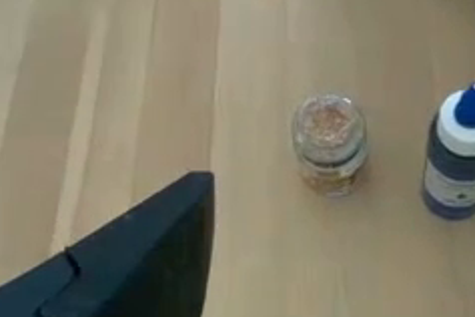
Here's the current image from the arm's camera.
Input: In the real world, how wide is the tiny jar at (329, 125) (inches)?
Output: 1.5
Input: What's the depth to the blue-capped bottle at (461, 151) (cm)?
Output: 29.1
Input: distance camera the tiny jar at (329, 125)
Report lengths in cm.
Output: 33.9
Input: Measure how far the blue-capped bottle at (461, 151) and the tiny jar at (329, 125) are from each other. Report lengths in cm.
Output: 7.5
